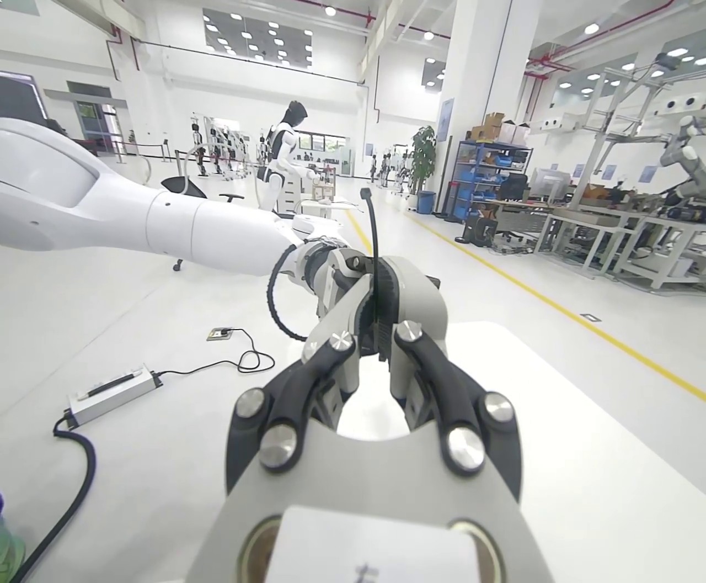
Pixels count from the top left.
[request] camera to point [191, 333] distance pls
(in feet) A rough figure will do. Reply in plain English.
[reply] From the lens, point [191, 333] is about 5 feet away.
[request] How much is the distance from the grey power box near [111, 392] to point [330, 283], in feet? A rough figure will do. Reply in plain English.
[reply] The straight-line distance between the grey power box near [111, 392] and point [330, 283] is 5 feet.
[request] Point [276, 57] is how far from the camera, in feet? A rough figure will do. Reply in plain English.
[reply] The distance between the lens and point [276, 57] is 21 feet.
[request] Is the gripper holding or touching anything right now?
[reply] No, it doesn't appear to be holding anything.
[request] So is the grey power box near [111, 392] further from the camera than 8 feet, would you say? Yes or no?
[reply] No.
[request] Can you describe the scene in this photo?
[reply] A robot gripper reaches out over a white surface in a large, bright workshop with white walls and a pale floor. A white robot arm stretches in from the left, and a humanoid robot stands further back. Shelves, workbenches and a tall potted plant can be seen along the right side.
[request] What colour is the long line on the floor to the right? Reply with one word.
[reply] Yellow
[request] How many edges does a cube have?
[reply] A cube has twelve edges.
